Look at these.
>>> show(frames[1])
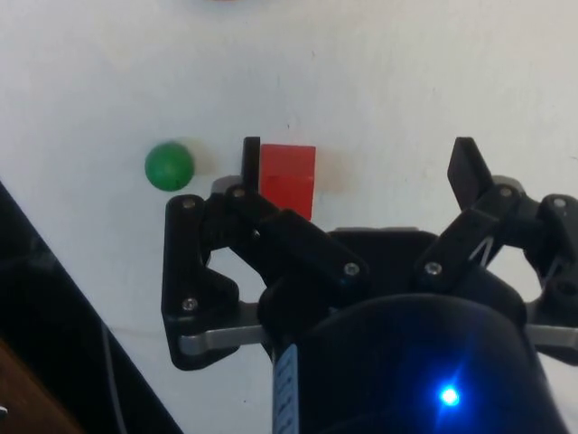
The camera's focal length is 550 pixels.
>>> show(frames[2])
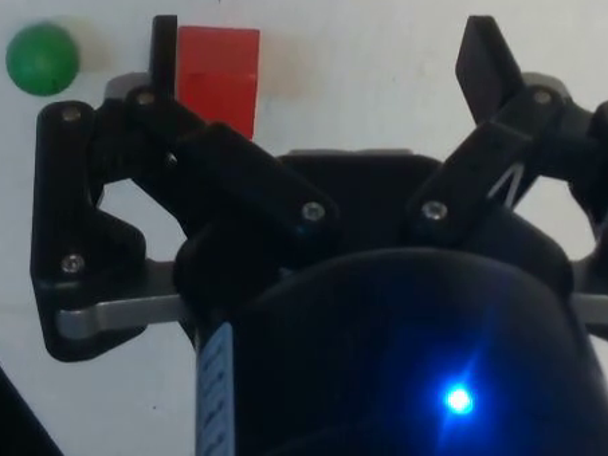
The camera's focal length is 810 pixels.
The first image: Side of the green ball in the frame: left.
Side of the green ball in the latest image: left.
